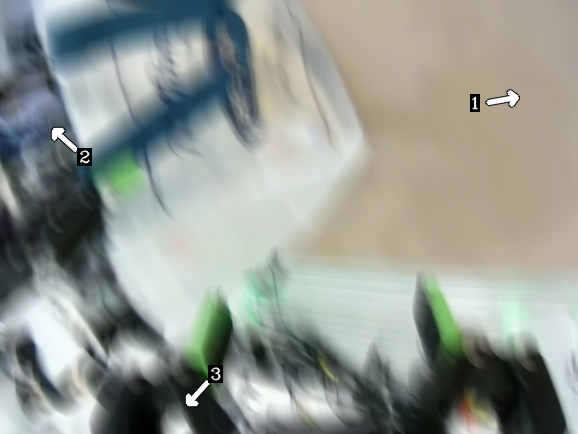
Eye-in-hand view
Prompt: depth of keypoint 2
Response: Approximately 2374 millimeters

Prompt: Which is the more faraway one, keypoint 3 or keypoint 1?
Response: Keypoint 1

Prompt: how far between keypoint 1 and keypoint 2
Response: Approximately 3289 millimeters

